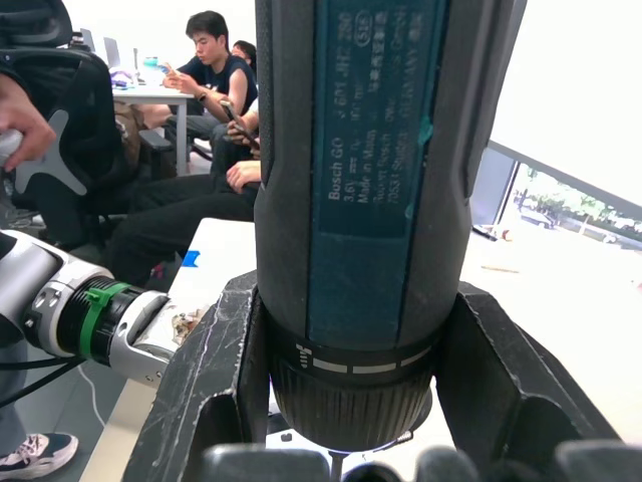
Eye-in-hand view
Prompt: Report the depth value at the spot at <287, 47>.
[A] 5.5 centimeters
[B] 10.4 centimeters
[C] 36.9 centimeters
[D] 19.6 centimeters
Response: [A]

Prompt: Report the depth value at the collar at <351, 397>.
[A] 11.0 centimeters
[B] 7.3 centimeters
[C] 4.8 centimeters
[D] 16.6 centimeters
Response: [B]

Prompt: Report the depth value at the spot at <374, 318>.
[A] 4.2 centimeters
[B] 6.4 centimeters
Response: [B]

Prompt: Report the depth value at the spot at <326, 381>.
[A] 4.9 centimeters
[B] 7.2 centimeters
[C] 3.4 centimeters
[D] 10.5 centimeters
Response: [B]

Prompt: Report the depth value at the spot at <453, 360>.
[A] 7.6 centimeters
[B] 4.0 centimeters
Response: [A]

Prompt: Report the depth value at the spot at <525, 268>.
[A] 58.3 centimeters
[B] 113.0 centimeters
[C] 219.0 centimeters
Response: [A]

